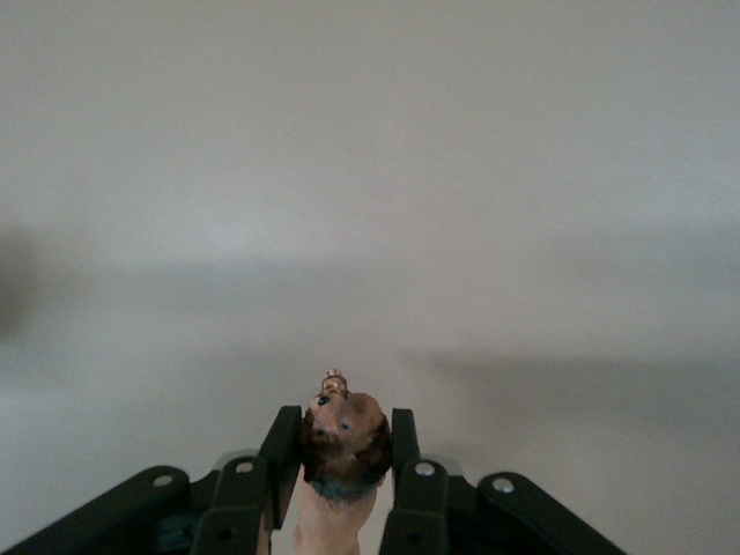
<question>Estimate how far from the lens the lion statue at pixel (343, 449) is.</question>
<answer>Roughly 137 mm.</answer>
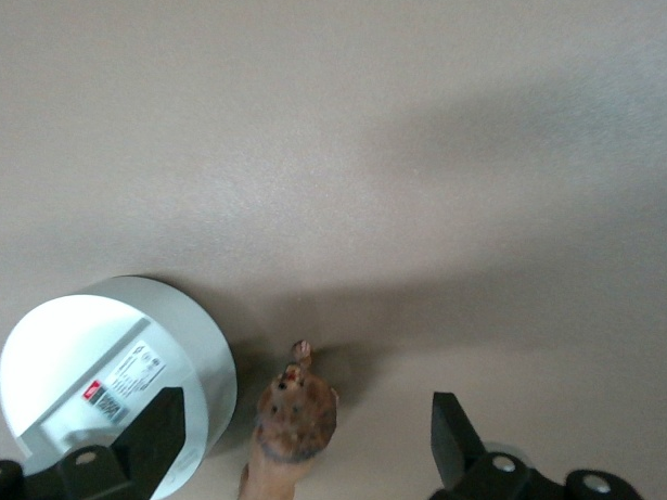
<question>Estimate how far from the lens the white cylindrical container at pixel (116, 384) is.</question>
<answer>Roughly 218 mm.</answer>
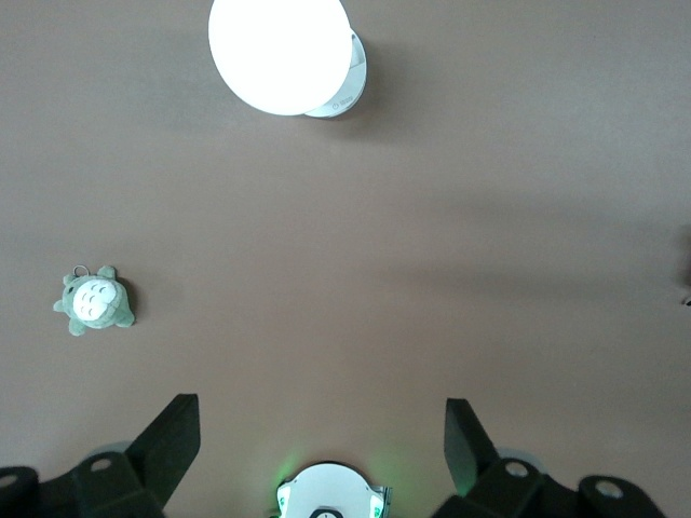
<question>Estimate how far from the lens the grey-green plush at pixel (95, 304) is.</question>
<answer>Roughly 593 mm.</answer>
